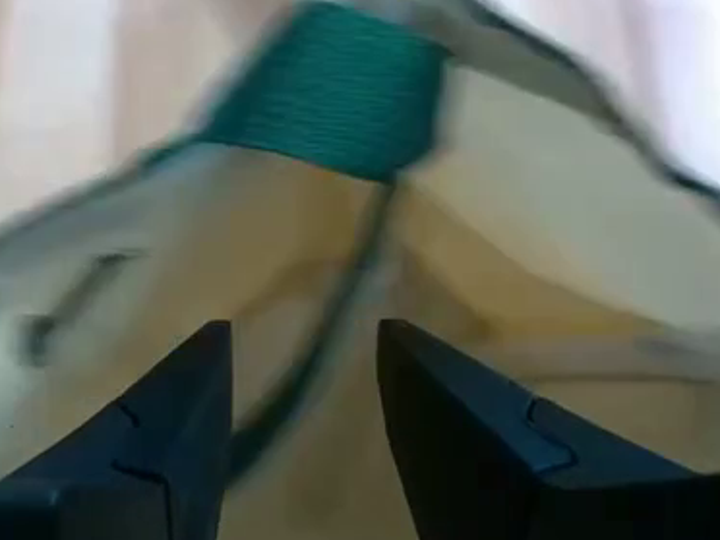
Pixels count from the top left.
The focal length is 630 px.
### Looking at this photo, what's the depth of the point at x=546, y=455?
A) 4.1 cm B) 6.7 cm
B

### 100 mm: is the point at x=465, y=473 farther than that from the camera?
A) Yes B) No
B

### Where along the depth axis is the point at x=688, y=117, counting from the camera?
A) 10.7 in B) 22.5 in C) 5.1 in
A

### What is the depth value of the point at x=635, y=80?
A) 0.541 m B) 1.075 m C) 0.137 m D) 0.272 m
D

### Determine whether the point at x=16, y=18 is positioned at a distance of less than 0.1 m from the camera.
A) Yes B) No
B

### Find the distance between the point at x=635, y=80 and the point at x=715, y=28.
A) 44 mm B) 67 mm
A

